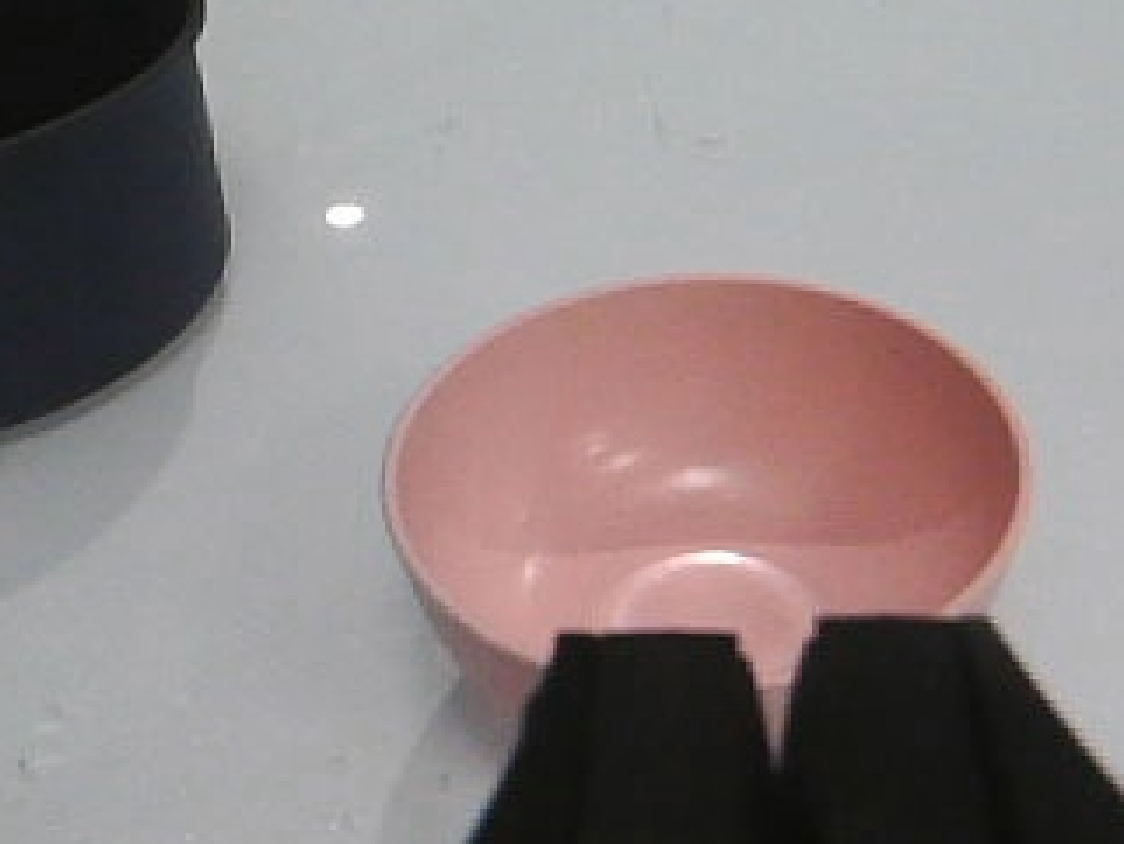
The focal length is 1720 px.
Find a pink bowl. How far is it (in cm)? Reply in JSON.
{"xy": [751, 457], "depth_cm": 42.2}
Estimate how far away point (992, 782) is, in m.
0.099
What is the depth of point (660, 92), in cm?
63.0
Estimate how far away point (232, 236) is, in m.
0.540
